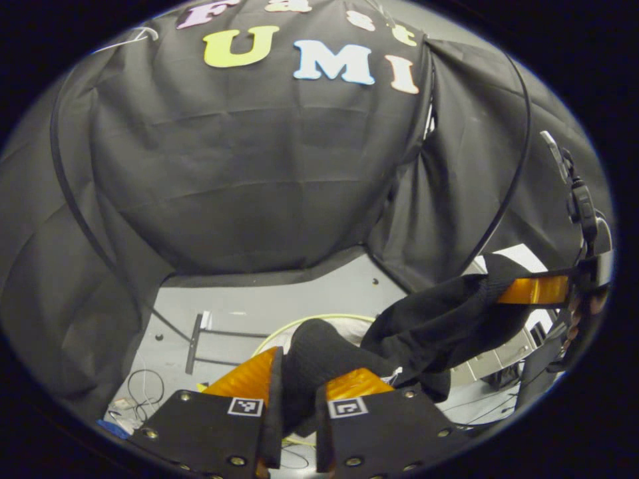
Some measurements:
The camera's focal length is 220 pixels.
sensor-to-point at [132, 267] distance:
79.5 centimetres
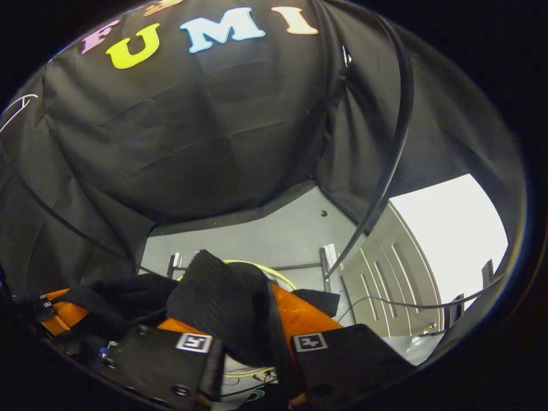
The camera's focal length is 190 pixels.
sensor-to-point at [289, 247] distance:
102.8 centimetres
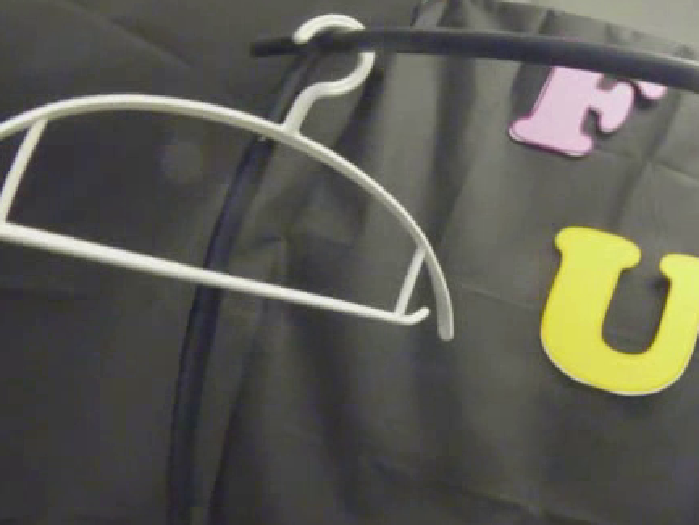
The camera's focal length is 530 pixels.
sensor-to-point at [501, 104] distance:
108.1 centimetres
